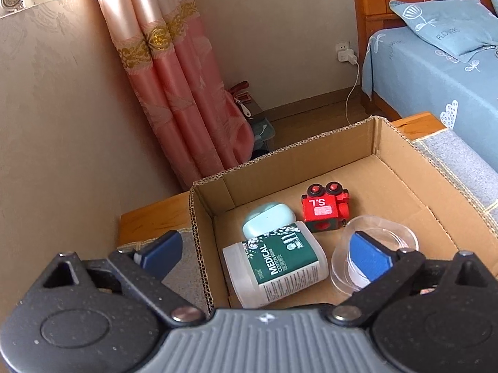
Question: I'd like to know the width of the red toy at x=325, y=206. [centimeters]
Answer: roughly 5.0 cm

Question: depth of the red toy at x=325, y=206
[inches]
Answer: roughly 11.1 in

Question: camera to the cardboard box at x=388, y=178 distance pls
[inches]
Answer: roughly 13.0 in

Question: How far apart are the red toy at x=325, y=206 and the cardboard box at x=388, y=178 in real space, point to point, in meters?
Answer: roughly 0.111 m

